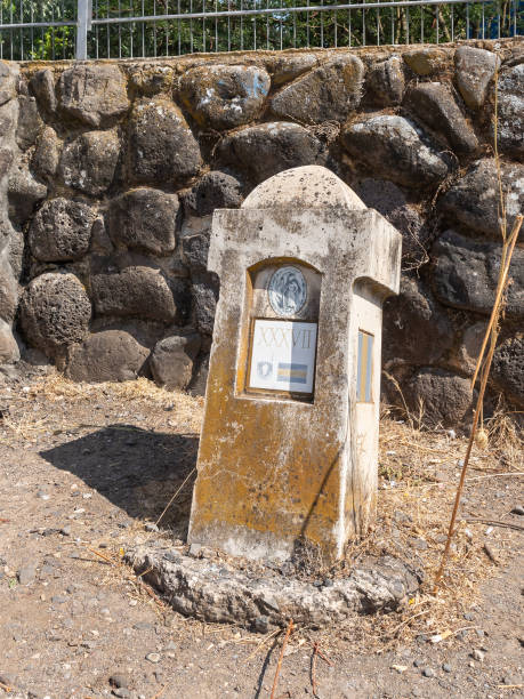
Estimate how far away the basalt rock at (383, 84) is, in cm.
453.1
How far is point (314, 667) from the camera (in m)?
2.189
